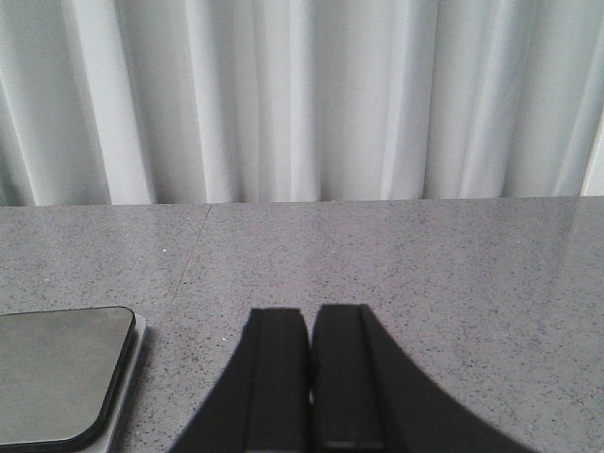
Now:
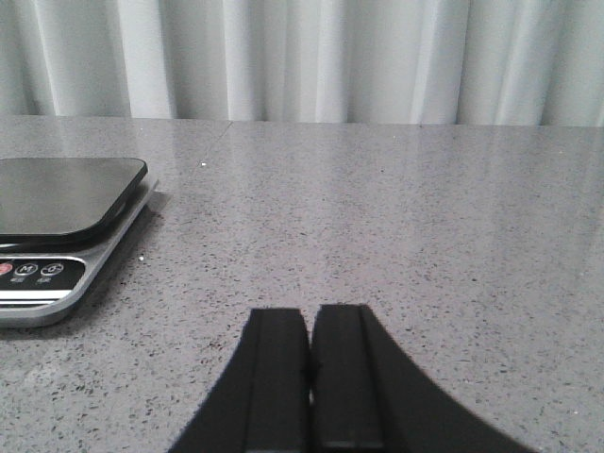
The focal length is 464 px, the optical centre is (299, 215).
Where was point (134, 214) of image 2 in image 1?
[128, 386]
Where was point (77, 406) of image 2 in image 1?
out of view
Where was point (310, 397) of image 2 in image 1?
on the gripper
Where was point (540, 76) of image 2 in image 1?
[499, 155]
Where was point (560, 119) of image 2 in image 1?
[519, 189]
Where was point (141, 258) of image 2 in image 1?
[137, 432]
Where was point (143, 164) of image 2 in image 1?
[132, 315]
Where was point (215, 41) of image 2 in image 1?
[191, 128]
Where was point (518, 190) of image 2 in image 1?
[479, 303]
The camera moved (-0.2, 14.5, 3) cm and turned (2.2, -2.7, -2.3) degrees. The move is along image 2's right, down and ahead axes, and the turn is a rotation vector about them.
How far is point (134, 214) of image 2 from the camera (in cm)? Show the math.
Match in image 1: (128, 386)
Lens distortion: small
Corrected for the turn = (128, 386) rotated by (-2.2, 2.7, 2.3) degrees = (143, 397)
Parallax in y = 397 − 214 = 183 px
Pixels from centre = 397 − 215 = 182 px
Depth = (focal length × move down − pixels from centre × move ahead) / parallax = (464 × 14.5 − 182 × 3) / 183 = (6728 − 546) / 183 = 6182 / 183 = 33.8 cm
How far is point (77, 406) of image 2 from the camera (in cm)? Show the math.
Match in image 1: out of view, so can't triangulate
Depth by eye ≈ 21.1 cm
